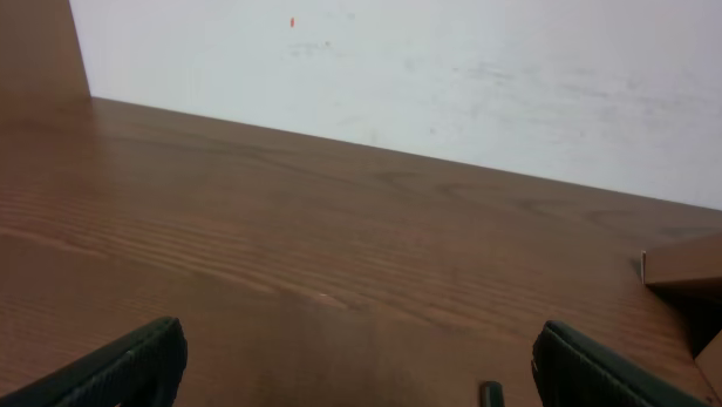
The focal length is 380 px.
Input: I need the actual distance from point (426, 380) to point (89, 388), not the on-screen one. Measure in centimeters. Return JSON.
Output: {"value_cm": 25.5}
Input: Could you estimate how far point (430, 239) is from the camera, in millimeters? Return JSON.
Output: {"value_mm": 434}
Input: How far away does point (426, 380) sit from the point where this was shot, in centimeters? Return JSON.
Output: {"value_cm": 27.9}
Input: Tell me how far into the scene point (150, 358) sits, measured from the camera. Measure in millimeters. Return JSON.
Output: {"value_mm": 80}
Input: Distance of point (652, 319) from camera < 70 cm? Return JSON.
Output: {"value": true}
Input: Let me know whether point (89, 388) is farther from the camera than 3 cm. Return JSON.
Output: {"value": true}
